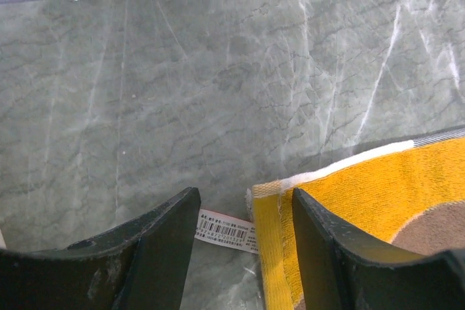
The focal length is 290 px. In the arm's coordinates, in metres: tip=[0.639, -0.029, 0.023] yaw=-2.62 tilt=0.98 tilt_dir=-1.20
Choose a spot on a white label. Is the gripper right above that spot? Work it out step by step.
White label: at (222, 230)
Spot straight below the gripper: (241, 193)
Offset right in the image ≈ -0.010 m
Offset up in the image ≈ -0.020 m
Image right, in the arm's axes = (cos(yaw), sin(yaw)) = (cos(-2.62), sin(-2.62)) = (-0.867, -0.498)
Image up, in the arm's axes = (-sin(yaw), cos(yaw)) = (0.498, -0.867)
Move = offset right × image right + offset up × image up = -0.010 × (-0.867, -0.498) + (-0.020) × (0.498, -0.867) = (-0.001, 0.022) m
New position = tip + move = (0.639, -0.029) + (-0.001, 0.022) = (0.638, -0.007) m
Distance to move = √((-0.001)² + 0.022²) = 0.022 m
Lined up (within 0.02 m)? 0.022 ≥ 0.02, so no
